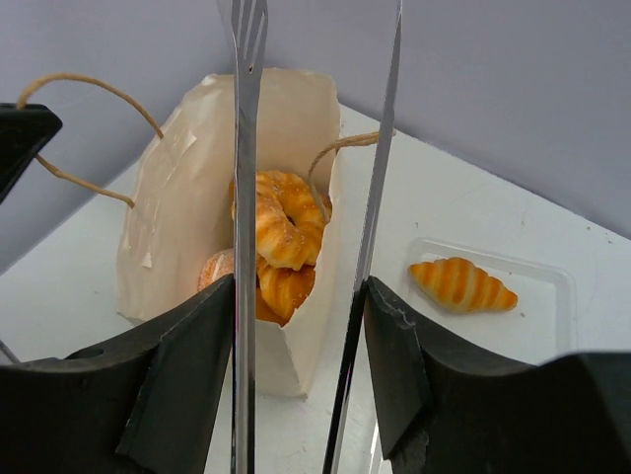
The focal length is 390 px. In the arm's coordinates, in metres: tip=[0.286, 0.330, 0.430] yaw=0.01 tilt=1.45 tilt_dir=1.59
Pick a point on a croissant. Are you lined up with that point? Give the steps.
Croissant: pixel (460, 286)
Where the gripper would land, going straight down: (327, 424)
Offset right in the picture ≈ 0.185 m
Offset up in the picture ≈ 0.166 m
Picture right, in the arm's axes = (cos(yaw), sin(yaw)) = (cos(0.01), sin(0.01)) = (1.000, 0.010)
Picture up, in the arm's axes = (-sin(yaw), cos(yaw)) = (-0.010, 1.000)
Move = offset right * picture right + offset up * picture up = 0.185 * (1.000, 0.010) + 0.166 * (-0.010, 1.000) = (0.183, 0.168) m
Target = tip + move = (0.286, 0.330) + (0.183, 0.168) = (0.469, 0.498) m
Distance to move = sqrt(0.183^2 + 0.168^2) = 0.248 m
Lined up (within 0.02 m)? 0.248 >= 0.02, so no
